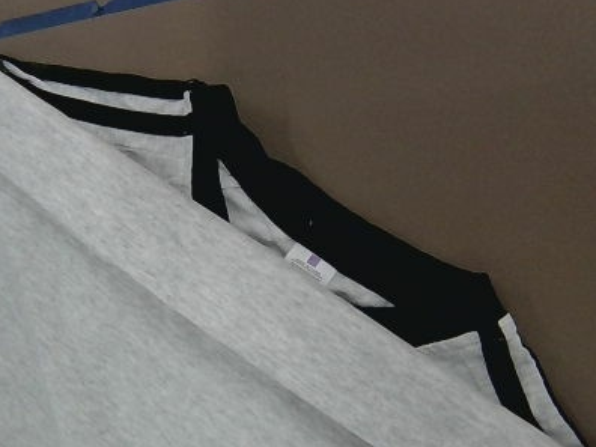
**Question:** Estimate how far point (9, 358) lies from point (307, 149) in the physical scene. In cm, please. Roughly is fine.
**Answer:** 21

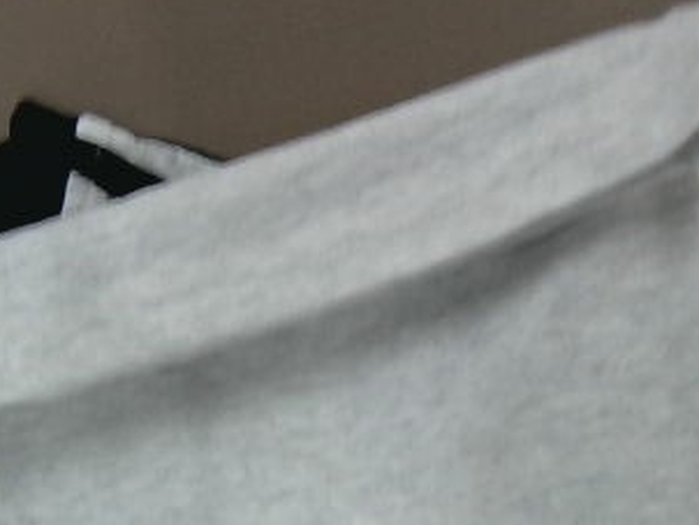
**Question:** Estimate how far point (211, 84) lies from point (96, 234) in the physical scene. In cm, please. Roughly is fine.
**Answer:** 5

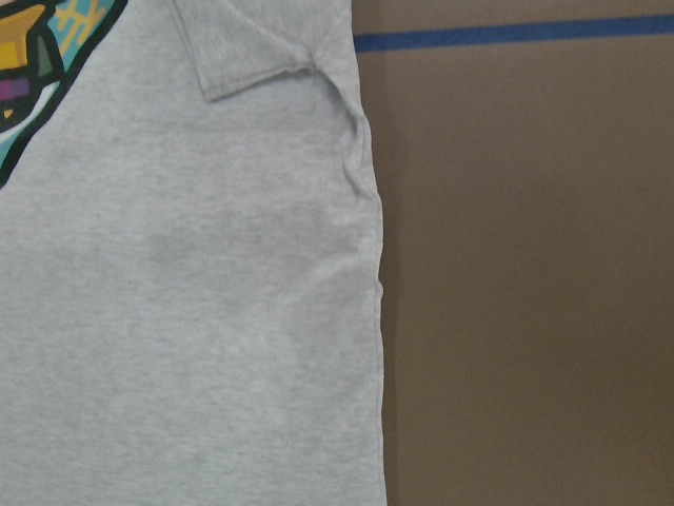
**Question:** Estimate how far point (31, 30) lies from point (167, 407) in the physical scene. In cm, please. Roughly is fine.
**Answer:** 24

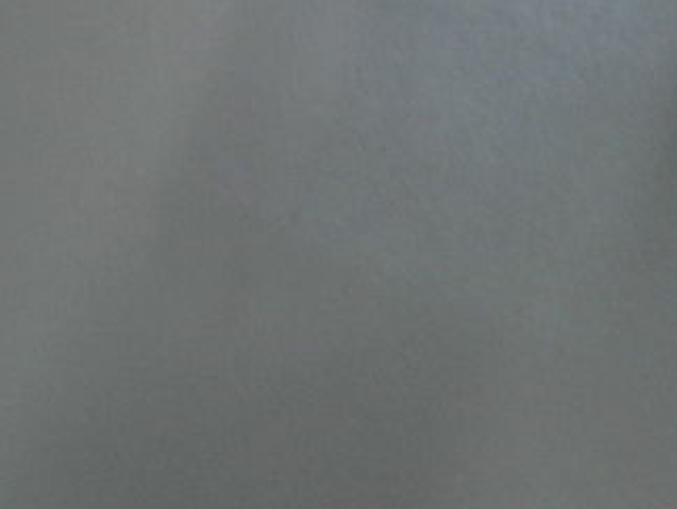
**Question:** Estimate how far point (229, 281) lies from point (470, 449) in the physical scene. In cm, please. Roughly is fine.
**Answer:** 9

